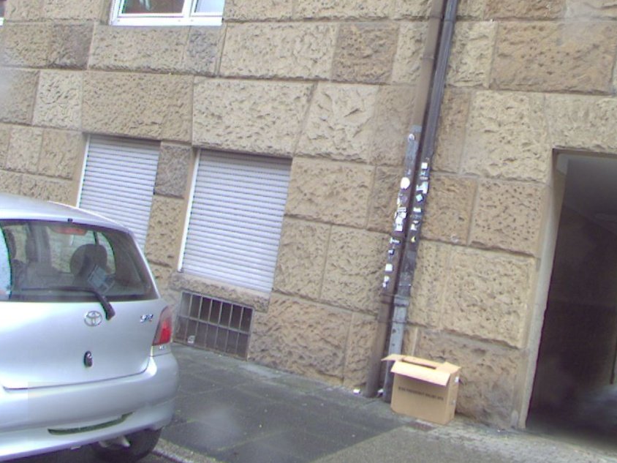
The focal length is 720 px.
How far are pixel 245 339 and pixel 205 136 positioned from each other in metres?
2.23

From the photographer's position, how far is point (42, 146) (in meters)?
9.74

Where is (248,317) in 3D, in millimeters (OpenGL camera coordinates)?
(-647, -906, -7948)

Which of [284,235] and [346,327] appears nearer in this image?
[346,327]

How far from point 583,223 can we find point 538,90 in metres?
4.58

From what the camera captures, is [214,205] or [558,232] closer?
[558,232]

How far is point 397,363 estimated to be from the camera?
638cm

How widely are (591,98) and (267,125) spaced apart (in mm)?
3311

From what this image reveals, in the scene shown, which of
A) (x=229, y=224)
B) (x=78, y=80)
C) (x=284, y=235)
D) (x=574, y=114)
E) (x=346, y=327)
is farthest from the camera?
(x=78, y=80)

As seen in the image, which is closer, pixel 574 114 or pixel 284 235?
pixel 574 114

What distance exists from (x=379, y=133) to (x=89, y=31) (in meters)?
4.55

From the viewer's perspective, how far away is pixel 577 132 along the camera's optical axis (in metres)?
6.05

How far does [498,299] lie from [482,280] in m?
0.22

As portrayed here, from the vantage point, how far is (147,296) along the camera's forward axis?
13.3 feet

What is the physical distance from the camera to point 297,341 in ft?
24.1

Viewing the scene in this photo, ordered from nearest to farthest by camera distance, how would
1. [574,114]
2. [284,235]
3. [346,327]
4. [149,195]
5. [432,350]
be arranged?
[574,114] → [432,350] → [346,327] → [284,235] → [149,195]

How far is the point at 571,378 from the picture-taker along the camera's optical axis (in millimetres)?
10886

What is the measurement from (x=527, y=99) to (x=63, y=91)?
6.15 meters

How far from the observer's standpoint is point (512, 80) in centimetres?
637

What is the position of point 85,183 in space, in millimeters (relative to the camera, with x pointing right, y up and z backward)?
(-2865, 593, -9383)

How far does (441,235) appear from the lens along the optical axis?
6.58 m

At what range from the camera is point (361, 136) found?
713 cm

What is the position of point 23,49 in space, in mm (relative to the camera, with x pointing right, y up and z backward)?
(-3948, 2427, -10152)
